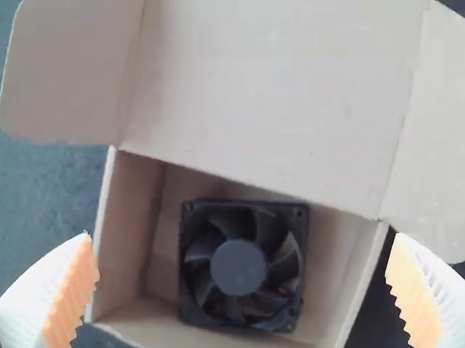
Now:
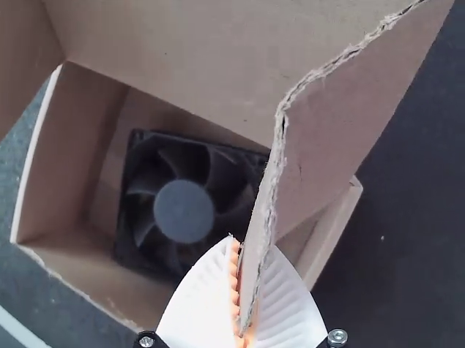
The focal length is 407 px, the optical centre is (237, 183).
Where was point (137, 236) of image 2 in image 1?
[199, 297]
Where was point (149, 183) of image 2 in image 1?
[202, 249]
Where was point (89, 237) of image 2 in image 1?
[153, 305]
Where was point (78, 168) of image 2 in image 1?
[134, 246]
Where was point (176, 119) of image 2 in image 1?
[215, 188]
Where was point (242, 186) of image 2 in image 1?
[286, 237]
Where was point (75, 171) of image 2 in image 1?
[132, 249]
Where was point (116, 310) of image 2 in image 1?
out of view
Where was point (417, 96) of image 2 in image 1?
hidden
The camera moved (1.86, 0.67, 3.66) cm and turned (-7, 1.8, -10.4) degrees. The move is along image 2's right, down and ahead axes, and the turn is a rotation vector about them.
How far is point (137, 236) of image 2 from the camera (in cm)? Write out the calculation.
Same point in image 1: (199, 297)
Lens distortion: too large to triangulate
Estimated depth ≈ 26.3 cm
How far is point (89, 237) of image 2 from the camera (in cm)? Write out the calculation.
Same point in image 1: (153, 305)
Lens distortion: too large to triangulate
Estimated depth ≈ 28.4 cm
